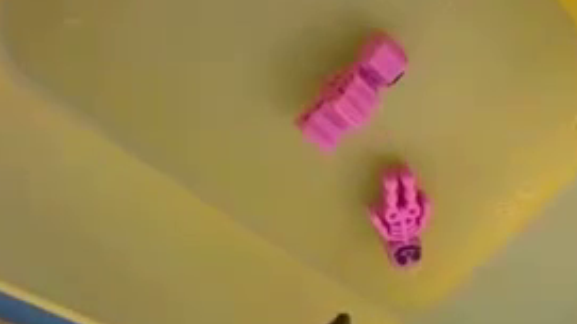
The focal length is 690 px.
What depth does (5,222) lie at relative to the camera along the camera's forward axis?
14.7cm

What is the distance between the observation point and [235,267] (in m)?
0.201

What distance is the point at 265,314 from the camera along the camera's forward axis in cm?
19.1

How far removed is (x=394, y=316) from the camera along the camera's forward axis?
9.62 inches

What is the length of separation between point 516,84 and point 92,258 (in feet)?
0.425

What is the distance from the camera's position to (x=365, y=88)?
182mm

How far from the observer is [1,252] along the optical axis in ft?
0.456

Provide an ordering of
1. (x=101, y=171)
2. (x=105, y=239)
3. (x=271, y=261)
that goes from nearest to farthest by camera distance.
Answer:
(x=105, y=239), (x=101, y=171), (x=271, y=261)

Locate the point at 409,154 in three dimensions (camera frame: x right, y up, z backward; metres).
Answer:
(0.038, 0.002, -0.213)

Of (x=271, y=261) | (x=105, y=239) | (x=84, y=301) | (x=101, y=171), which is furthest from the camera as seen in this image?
(x=271, y=261)

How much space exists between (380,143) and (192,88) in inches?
2.24

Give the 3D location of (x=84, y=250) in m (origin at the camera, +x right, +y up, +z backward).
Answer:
(-0.043, -0.019, -0.158)

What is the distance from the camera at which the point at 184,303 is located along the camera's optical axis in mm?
168

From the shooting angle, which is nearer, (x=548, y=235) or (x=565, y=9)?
(x=565, y=9)

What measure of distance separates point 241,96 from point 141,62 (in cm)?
2.7

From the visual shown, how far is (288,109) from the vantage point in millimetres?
199

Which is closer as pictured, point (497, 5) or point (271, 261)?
point (497, 5)

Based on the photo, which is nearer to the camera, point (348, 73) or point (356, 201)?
point (348, 73)

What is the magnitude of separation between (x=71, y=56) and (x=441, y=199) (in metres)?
0.117

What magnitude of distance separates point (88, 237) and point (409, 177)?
0.303 ft

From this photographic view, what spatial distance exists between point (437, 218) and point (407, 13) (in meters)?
0.072

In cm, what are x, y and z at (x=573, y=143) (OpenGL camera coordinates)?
(9.6, 0.6, -22.0)

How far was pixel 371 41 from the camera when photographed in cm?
19.1
